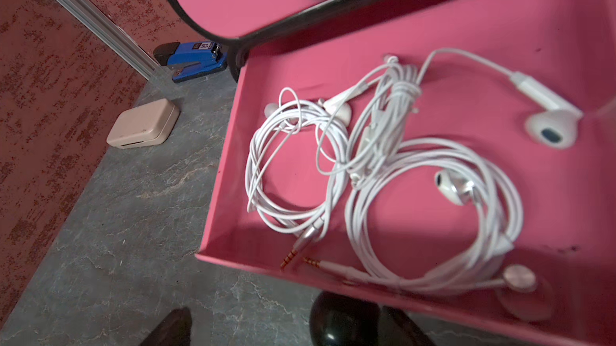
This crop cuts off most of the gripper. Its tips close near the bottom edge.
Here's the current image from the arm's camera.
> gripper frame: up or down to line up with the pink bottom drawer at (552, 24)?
up
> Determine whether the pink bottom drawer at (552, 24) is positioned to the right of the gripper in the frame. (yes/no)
yes
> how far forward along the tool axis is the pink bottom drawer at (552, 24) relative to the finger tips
~62 millimeters
